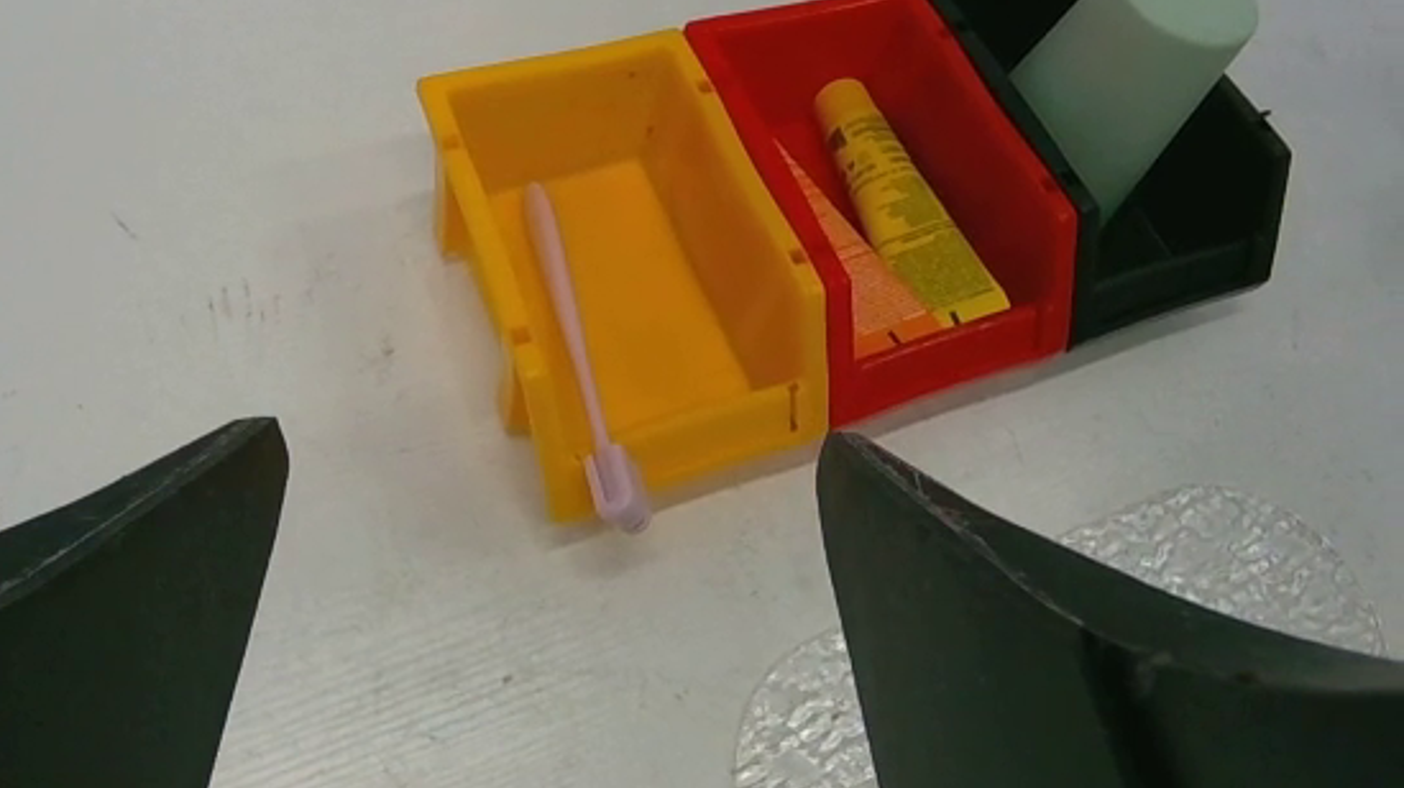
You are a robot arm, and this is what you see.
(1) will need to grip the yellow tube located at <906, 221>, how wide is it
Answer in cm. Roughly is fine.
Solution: 3 cm
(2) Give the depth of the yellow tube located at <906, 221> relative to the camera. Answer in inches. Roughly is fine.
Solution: 18 in
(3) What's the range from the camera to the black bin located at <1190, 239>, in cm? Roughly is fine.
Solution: 50 cm
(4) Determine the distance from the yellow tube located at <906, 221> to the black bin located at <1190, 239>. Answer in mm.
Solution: 166 mm
